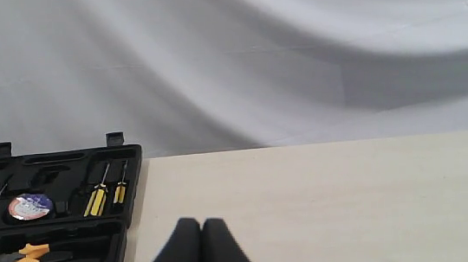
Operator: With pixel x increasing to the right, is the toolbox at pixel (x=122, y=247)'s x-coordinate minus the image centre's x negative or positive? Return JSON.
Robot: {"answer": "negative"}
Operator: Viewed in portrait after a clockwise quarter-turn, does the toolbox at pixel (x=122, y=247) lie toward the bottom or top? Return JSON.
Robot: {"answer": "top"}
